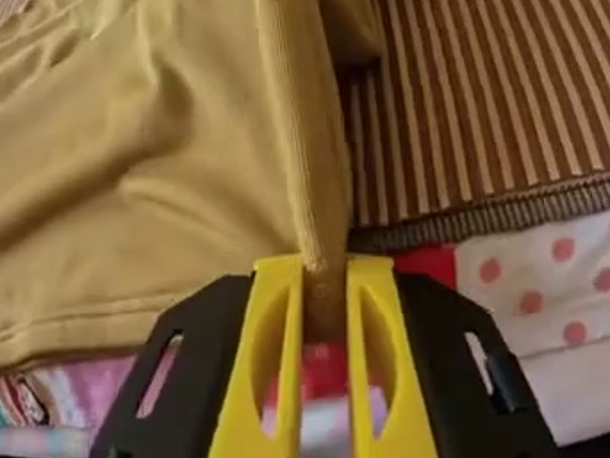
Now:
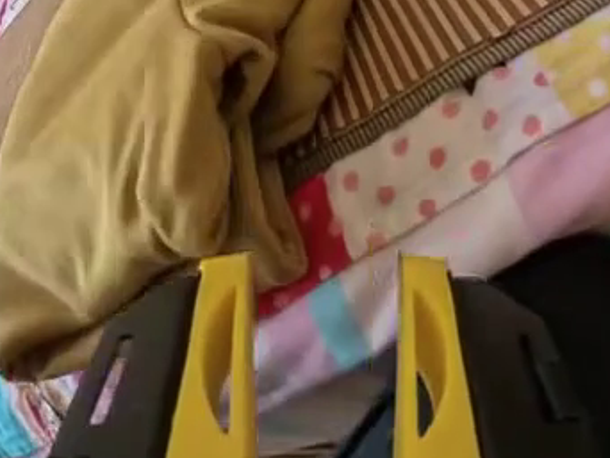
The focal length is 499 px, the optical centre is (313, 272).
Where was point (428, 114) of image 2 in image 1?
[605, 222]
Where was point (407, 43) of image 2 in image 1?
[591, 111]
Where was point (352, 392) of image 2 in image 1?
out of view
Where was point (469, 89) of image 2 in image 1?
out of view
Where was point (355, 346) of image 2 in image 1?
hidden
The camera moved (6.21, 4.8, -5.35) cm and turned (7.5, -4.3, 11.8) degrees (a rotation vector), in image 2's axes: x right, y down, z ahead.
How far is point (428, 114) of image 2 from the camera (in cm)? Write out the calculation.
In image 1: (605, 222)
Lens distortion: too large to triangulate
Estimated depth ≈ 20.9 cm
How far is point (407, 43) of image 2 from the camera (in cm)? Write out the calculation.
In image 1: (591, 111)
Lens distortion: too large to triangulate
Estimated depth ≈ 22.5 cm
